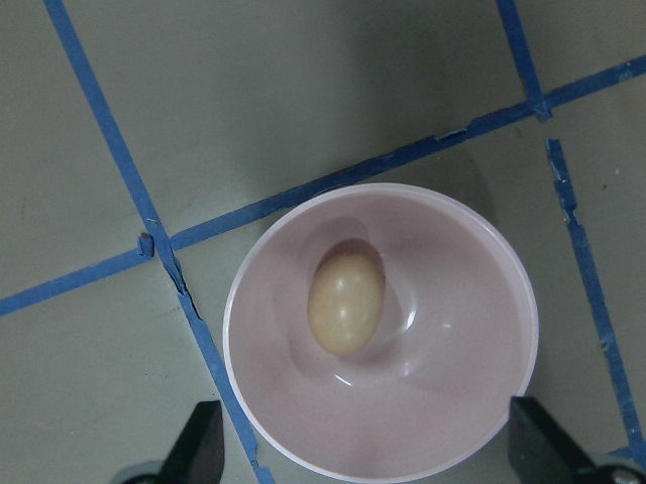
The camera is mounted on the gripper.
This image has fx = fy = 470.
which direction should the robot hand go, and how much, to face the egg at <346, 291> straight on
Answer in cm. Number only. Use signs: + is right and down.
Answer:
[-0.1, -2.1]
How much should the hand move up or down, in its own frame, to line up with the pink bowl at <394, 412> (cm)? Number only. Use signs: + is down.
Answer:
+4.8
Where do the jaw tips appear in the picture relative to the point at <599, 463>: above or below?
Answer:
above
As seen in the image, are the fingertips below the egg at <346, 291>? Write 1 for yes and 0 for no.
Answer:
1
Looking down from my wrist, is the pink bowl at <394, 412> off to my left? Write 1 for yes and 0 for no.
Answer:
0
